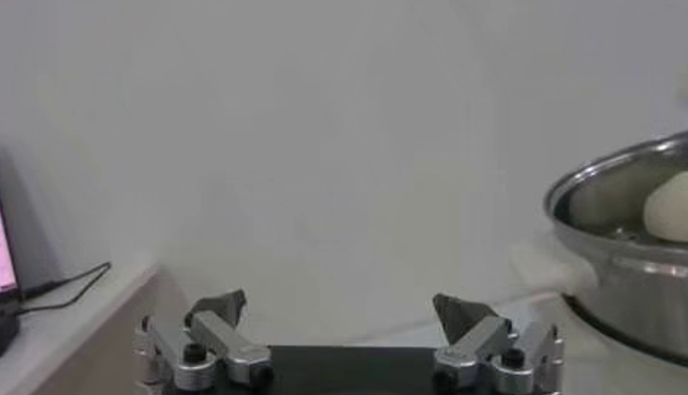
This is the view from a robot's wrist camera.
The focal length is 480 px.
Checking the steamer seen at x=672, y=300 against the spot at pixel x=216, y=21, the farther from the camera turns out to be the spot at pixel x=216, y=21.
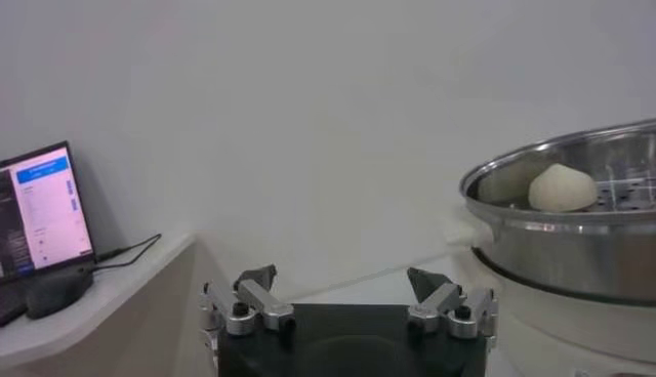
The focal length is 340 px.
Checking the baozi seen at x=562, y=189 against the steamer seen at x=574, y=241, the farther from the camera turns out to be the baozi.
